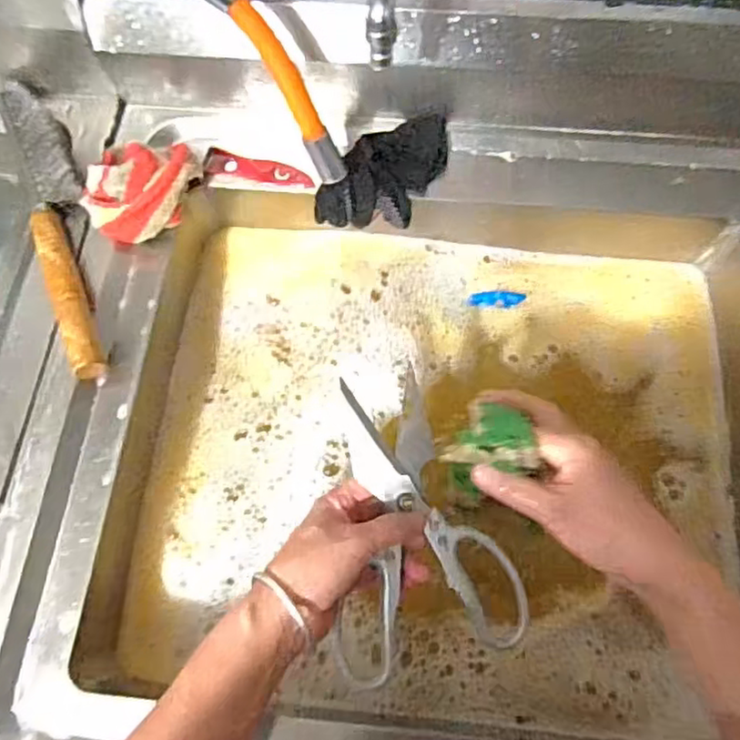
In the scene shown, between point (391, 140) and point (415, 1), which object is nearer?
point (415, 1)

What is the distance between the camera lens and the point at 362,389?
2.010ft

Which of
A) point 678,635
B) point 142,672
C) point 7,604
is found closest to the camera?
point 678,635

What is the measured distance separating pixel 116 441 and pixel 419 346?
0.924 feet

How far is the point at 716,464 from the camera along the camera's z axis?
598mm

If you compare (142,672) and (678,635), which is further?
(142,672)

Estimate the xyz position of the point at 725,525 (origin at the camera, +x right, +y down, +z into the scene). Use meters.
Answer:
(0.317, 0.137, 0.585)

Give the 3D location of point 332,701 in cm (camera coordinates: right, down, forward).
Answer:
(-2.8, 25.9, 54.2)

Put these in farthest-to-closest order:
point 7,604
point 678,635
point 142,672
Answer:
1. point 142,672
2. point 7,604
3. point 678,635

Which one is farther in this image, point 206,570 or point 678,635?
point 206,570

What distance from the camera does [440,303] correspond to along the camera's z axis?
0.659 metres

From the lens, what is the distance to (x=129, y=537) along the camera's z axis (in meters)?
0.575

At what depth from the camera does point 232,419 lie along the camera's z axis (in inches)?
24.49

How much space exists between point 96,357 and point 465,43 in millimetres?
395

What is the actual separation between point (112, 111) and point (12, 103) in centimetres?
9.3

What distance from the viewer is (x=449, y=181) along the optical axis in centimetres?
59.7

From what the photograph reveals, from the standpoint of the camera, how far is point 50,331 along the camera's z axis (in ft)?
1.800

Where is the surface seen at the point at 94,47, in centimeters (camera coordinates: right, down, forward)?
(-24.9, -29.2, 57.4)

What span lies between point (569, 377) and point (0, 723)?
0.511 meters

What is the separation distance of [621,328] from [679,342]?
55 mm

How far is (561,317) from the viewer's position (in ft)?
2.126

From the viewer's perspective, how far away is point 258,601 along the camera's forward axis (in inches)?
16.41

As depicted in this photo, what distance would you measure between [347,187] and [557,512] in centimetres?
33.3
